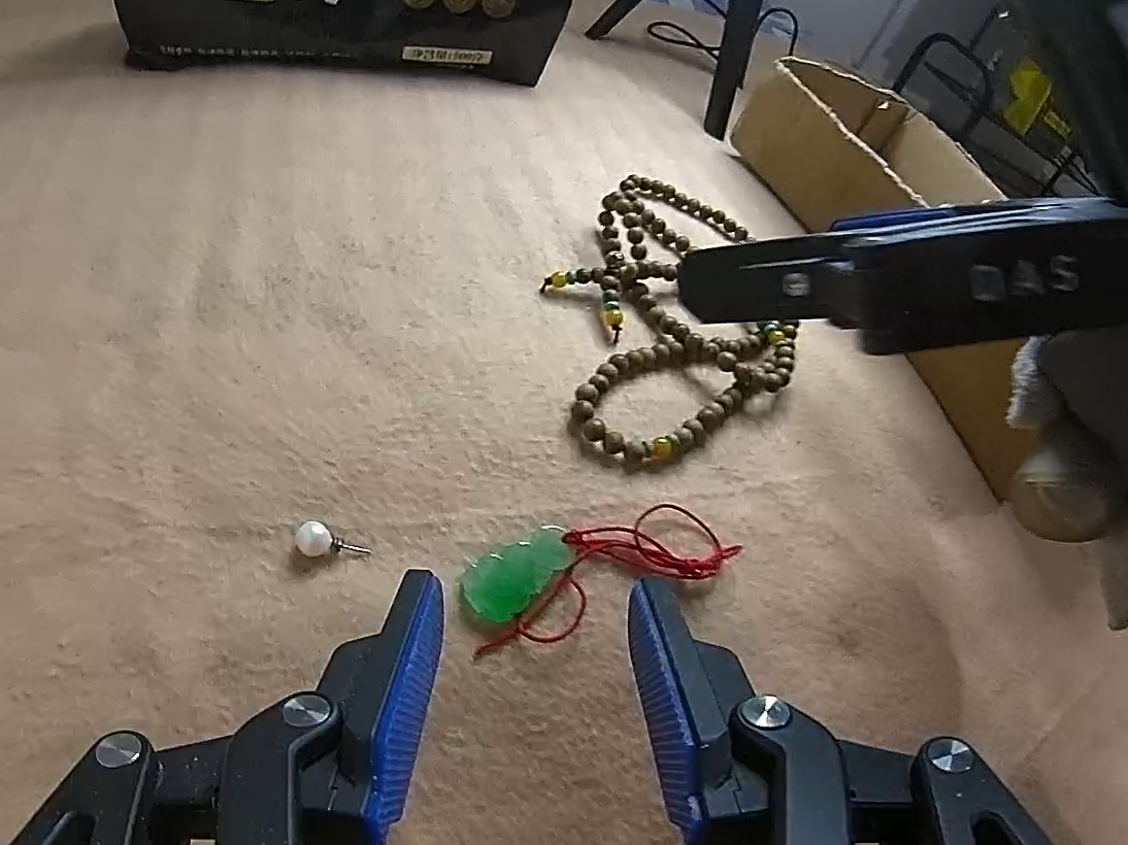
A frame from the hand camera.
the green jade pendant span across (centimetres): 1.6
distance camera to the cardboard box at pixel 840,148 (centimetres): 25.8
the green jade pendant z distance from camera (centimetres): 15.5
